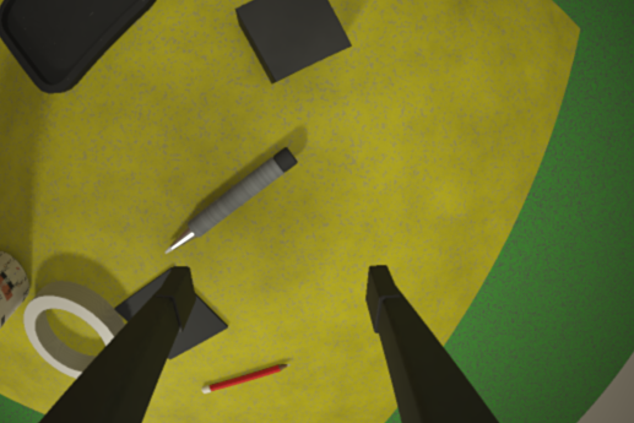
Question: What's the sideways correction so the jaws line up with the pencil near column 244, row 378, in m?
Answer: Left 0.041 meters

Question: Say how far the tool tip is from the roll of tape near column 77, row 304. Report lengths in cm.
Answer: 18.9 centimeters

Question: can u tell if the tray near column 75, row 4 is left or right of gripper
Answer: Left

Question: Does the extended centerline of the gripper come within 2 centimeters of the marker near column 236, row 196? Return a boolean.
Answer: False

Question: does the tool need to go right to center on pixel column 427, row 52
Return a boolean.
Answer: True

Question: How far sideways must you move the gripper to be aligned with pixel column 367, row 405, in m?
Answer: Right 0.090 meters

